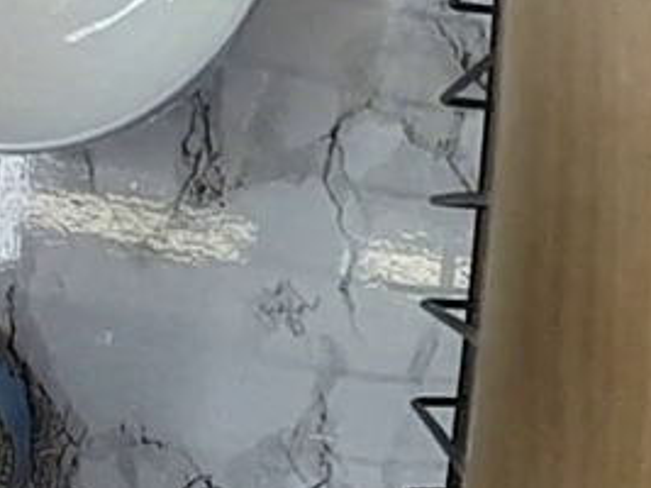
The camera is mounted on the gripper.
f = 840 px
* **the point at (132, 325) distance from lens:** 23.7 cm
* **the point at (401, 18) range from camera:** 23.8 cm
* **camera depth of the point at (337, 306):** 24.0 cm
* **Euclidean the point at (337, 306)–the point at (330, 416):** 3.2 cm
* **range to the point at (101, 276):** 23.6 cm
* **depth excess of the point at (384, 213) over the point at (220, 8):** 5.2 cm
